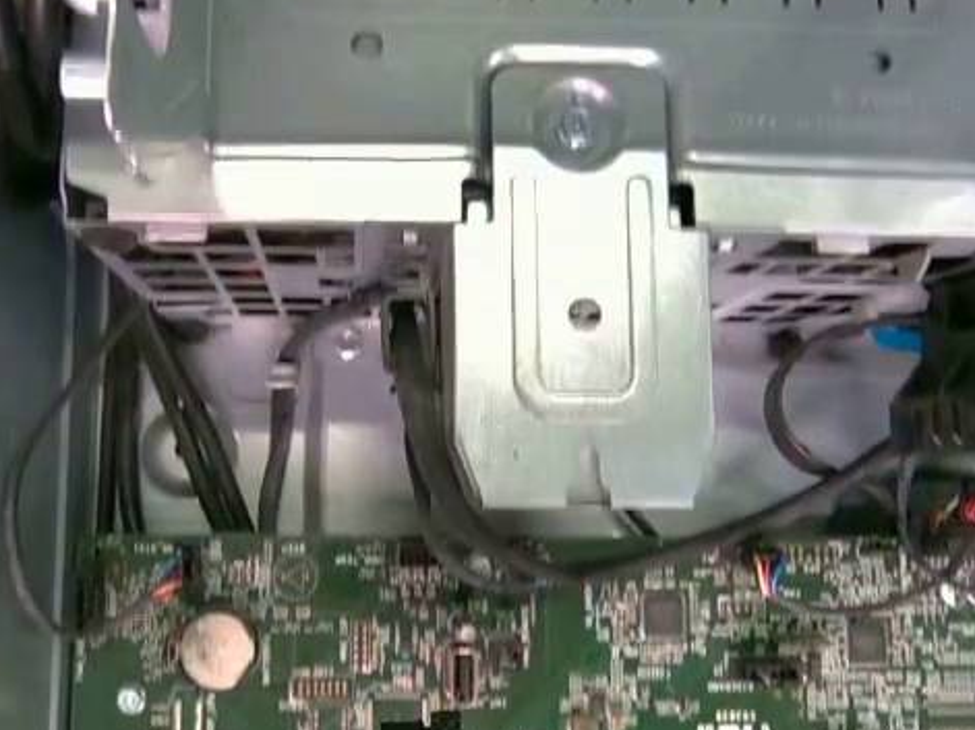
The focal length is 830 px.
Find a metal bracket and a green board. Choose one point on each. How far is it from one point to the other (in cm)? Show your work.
Metal bracket: pixel (576, 338), depth ≈ 15.1 cm
Green board: pixel (667, 695), depth ≈ 22.6 cm
Offset in the image plane ≈ 10.1 cm
Depth offset = 22.6 - 15.1 = 7.5 cm
Total distance = √(offset in the image plane² + depth offset²) = √(10.1² + 7.5²) = 12.6 cm
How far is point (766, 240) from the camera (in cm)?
16.3
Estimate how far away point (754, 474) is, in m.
0.25
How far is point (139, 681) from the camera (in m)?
0.22
